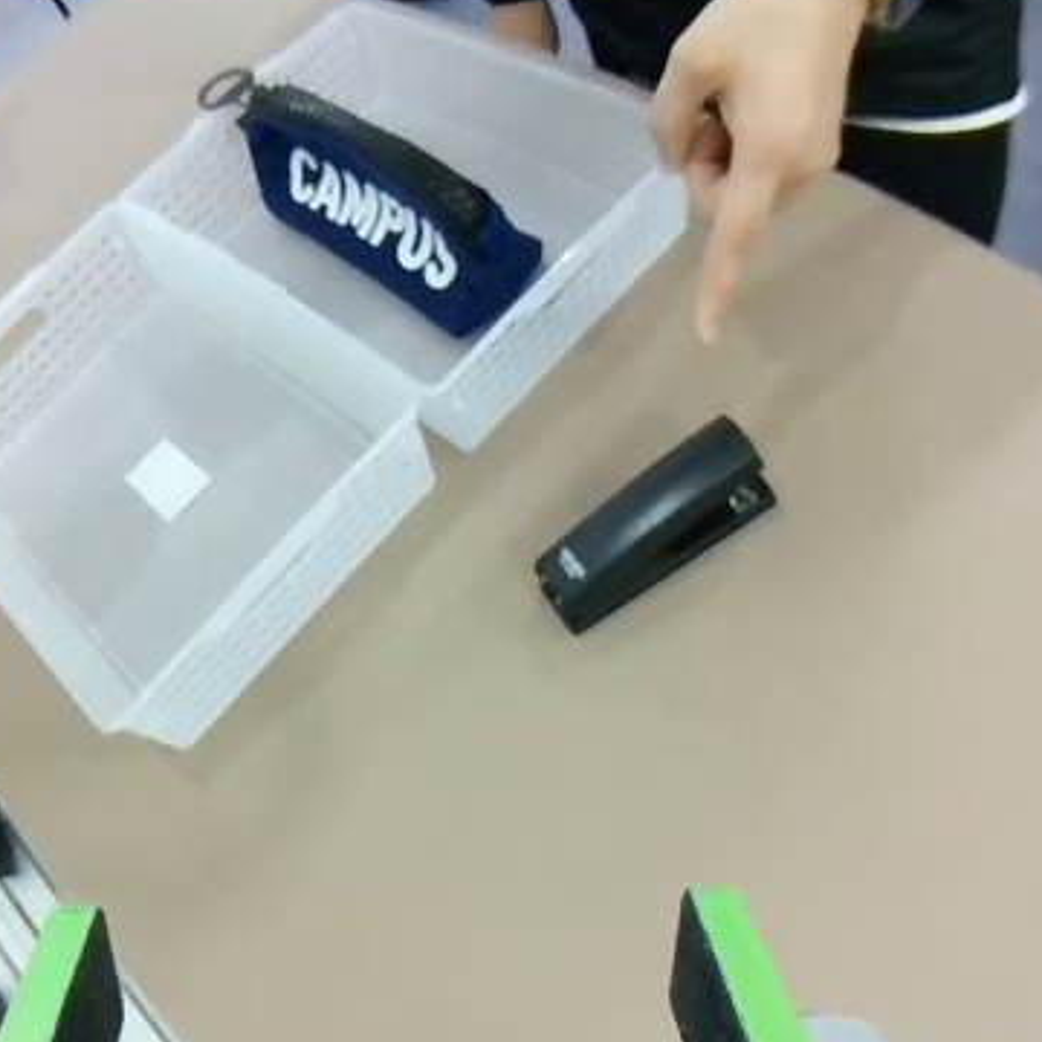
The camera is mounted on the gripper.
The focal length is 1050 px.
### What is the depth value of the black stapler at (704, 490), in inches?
about 17.5 inches

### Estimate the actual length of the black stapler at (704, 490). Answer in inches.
about 4.6 inches

